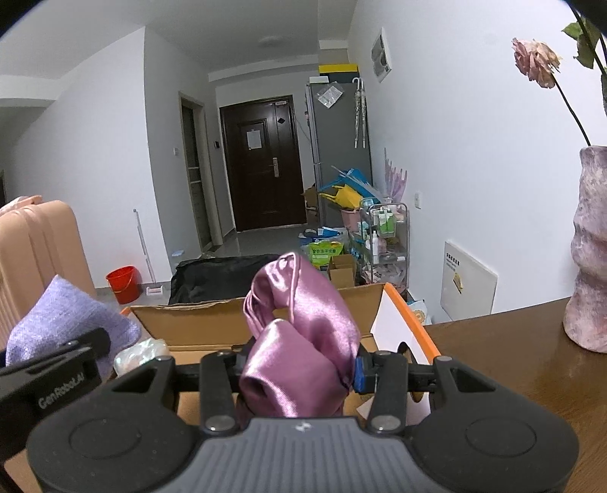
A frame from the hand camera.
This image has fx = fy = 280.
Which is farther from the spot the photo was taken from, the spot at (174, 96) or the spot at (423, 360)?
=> the spot at (174, 96)
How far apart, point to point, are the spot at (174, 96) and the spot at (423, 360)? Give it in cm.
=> 338.2cm
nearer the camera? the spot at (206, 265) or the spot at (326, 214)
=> the spot at (206, 265)
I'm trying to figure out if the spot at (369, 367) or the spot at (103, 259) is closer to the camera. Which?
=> the spot at (369, 367)
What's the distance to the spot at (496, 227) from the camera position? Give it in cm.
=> 75.8cm
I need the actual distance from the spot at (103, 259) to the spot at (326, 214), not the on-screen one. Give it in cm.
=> 236.2cm
